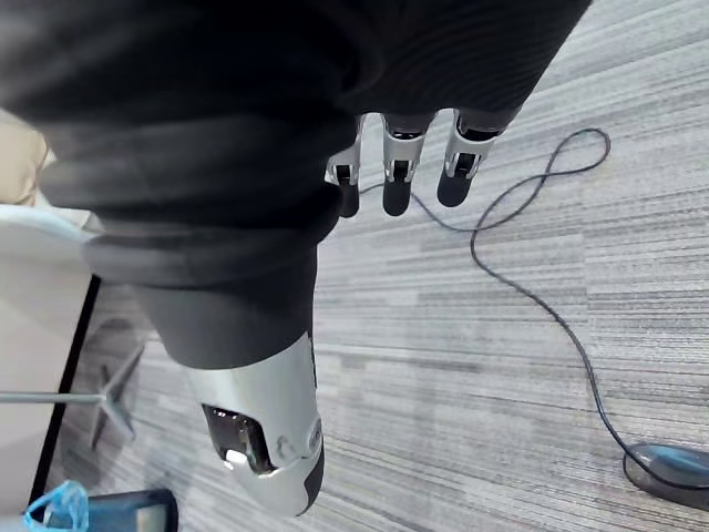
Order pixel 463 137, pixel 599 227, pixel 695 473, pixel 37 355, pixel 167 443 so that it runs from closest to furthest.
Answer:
pixel 463 137
pixel 695 473
pixel 599 227
pixel 167 443
pixel 37 355

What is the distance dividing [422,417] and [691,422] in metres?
0.415

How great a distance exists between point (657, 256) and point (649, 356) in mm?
165

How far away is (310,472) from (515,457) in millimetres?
641

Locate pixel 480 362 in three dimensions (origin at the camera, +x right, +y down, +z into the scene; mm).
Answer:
(265, 164, 657)

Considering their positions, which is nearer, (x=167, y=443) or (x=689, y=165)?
(x=689, y=165)

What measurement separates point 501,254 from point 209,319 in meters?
0.720

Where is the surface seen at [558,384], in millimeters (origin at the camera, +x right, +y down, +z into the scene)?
(370, 181, 579)

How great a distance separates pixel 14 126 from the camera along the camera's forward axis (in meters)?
1.316

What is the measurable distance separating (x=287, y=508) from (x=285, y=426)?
3.0 centimetres

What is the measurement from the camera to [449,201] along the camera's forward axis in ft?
0.625

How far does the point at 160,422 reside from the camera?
1215mm

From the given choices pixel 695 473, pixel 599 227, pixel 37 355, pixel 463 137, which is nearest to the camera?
pixel 463 137

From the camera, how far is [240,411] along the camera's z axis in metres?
0.067

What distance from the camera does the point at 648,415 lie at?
0.506 m

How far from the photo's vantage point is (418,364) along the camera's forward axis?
28.60 inches

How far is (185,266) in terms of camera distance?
1.99 inches

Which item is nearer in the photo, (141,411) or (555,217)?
(555,217)

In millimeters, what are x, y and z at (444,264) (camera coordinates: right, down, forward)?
(223, -34, 750)

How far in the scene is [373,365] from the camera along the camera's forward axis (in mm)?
787

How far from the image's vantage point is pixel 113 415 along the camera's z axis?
127.2cm

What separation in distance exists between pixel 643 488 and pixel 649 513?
34 millimetres

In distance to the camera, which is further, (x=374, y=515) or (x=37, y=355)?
(x=37, y=355)
